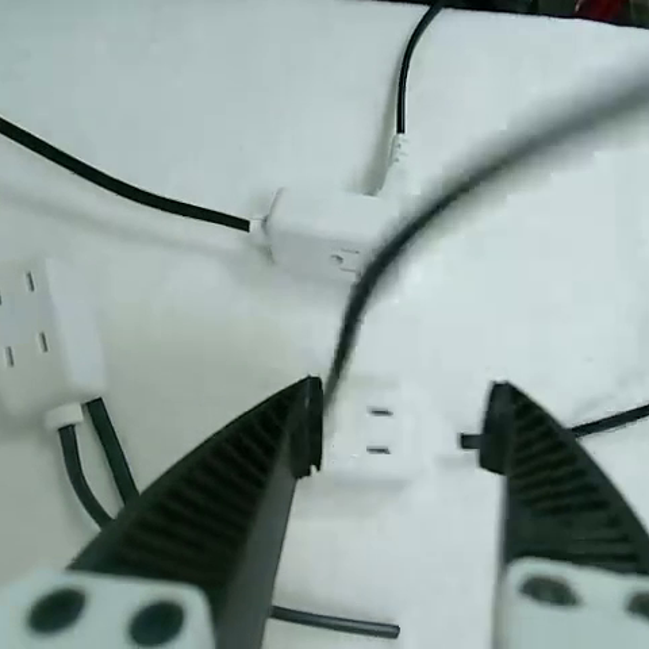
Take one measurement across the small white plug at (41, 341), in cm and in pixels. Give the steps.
True span: about 5.5 cm
Edges: (21, 263), (64, 425)
Span in the image = sqrt((64 - 21)^2 + (425 - 263)^2) = 168 px
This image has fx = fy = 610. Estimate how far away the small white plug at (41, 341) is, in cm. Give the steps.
Depth = focal length * true span / span in the image = 610 * 5.5 / 168 = 20.0 cm
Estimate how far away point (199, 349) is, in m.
0.217
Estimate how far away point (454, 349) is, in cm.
21.9
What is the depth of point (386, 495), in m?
0.199
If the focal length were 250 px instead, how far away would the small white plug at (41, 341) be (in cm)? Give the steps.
Depth = focal length * true span / span in the image = 250 * 5.5 / 168 = 8.2 cm
